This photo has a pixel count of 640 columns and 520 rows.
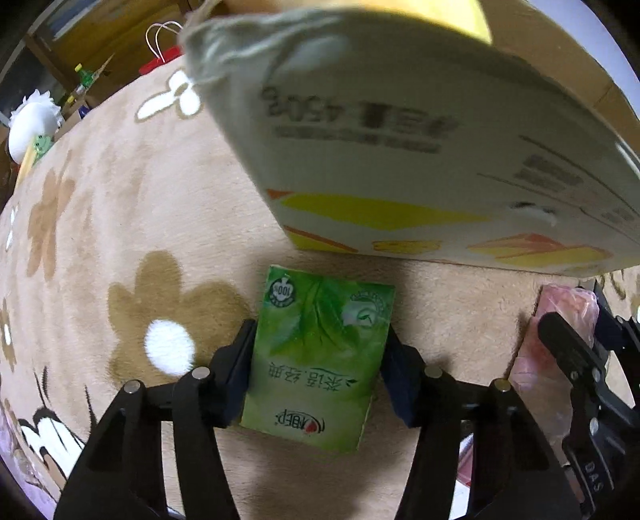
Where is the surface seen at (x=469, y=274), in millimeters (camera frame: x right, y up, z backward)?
(85, -7, -118)

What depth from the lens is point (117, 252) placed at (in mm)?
130

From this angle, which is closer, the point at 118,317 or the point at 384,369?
the point at 384,369

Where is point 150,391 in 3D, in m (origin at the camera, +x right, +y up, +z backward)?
(-0.059, -0.046, -0.064)

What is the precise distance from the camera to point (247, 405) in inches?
3.40

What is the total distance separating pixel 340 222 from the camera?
7.3 centimetres

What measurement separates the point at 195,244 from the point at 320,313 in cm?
8.6

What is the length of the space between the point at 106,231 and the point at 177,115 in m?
0.11

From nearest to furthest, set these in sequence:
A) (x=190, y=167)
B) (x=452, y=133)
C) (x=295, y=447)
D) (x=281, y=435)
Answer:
(x=452, y=133) < (x=281, y=435) < (x=295, y=447) < (x=190, y=167)

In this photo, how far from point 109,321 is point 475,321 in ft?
0.75

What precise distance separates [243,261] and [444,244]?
0.10 m

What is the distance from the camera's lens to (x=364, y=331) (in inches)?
3.49

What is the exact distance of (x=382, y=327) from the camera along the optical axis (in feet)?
0.29

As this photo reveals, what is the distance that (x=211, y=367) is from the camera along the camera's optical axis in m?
0.08

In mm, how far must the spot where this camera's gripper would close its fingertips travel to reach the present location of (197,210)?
97

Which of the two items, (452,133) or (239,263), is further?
(239,263)

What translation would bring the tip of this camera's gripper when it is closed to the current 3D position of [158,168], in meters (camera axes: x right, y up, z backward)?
(-0.113, 0.102, -0.011)

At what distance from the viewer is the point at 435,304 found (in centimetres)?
11.7

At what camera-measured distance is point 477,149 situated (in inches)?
1.10

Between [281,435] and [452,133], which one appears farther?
[281,435]

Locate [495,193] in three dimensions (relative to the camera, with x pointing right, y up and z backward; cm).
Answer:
(3.6, 1.4, -3.9)

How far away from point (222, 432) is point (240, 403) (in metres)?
0.06

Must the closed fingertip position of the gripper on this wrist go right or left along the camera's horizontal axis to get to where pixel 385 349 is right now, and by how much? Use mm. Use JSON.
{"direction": "right", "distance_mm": 28}

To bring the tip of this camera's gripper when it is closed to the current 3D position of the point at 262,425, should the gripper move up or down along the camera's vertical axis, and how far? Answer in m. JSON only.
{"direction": "down", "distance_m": 0.032}

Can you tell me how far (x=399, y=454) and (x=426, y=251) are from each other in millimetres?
114

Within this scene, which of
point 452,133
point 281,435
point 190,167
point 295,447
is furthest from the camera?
point 190,167

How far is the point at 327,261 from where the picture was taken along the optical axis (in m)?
0.12
